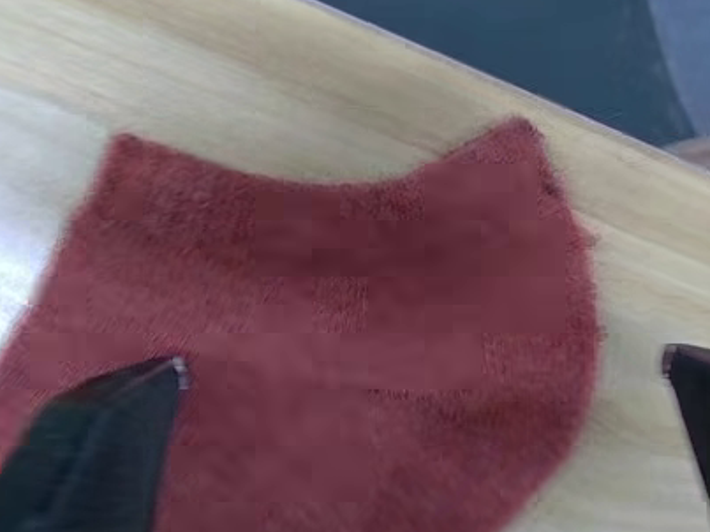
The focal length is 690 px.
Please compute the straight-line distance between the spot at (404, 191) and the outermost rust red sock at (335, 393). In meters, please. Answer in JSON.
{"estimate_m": 0.038}

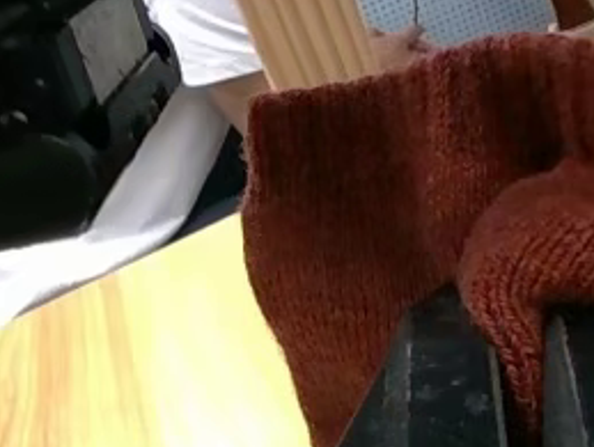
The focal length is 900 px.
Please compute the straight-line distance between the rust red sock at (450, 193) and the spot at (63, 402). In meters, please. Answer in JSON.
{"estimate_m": 0.387}

